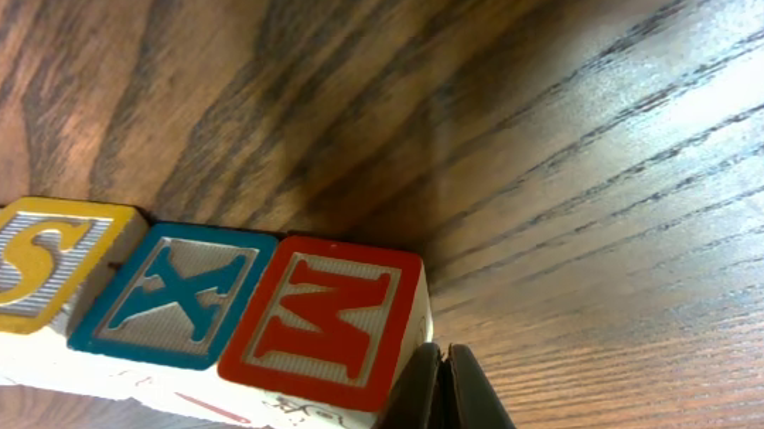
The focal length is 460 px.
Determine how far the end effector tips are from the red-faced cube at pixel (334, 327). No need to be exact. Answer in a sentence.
Right now, the red-faced cube at pixel (334, 327) is 3 centimetres from the gripper tips.
